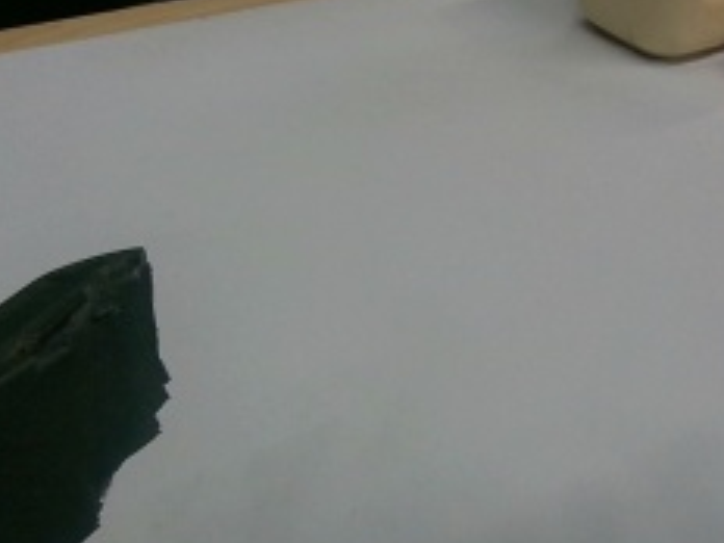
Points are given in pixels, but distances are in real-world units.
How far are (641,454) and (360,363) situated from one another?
0.271 feet

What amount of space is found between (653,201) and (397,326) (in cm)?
11.7

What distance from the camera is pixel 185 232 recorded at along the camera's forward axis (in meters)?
0.259

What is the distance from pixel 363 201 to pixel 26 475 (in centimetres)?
20.6

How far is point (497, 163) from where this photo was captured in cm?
27.8

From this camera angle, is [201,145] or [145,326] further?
[201,145]

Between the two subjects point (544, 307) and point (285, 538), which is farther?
point (544, 307)

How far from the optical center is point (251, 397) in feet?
0.651

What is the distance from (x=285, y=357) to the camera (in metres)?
0.209

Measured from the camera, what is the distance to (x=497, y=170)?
276 mm

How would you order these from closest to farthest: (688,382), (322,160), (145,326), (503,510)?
1. (145,326)
2. (503,510)
3. (688,382)
4. (322,160)

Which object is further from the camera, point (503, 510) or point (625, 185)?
point (625, 185)

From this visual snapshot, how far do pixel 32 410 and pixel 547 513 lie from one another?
13.1 cm

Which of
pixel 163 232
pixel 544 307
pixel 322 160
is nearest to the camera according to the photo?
pixel 544 307

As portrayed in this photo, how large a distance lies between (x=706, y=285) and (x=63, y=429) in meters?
0.205

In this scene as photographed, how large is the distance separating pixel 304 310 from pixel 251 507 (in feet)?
0.225

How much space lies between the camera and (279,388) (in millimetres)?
200

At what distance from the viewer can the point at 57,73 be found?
36.8 cm

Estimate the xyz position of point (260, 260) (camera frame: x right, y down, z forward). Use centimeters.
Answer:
(-3.5, -0.4, 24.3)

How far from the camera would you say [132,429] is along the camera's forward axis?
0.084 meters

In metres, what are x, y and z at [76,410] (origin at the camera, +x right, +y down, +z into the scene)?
(-0.030, 0.014, 0.074)

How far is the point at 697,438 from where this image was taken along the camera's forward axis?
0.575ft

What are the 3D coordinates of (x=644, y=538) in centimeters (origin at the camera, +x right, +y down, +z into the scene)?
(6.7, 6.4, 15.7)
